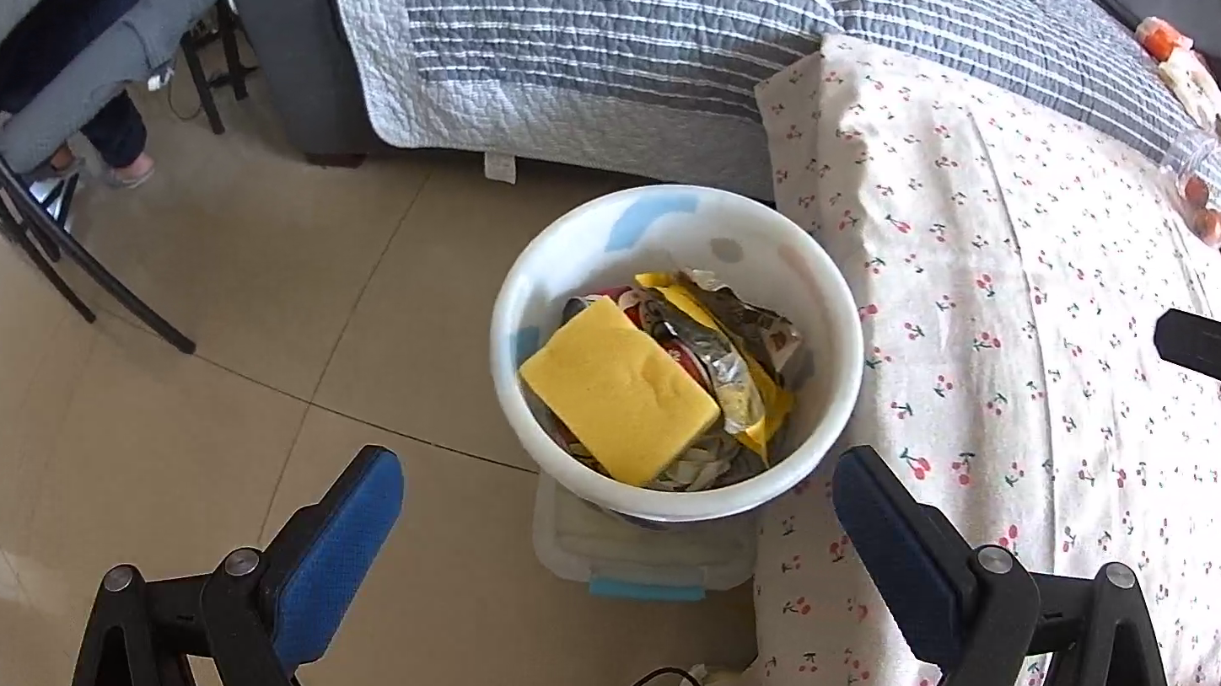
If someone wrote a minus sign in front of their answer for the length of the yellow sponge minus the length of the white trash bin at <625, 233>, did they err?
=> No.
If I'm setting the white trash bin at <625, 233> down, will it need less room than the yellow sponge?
=> No.
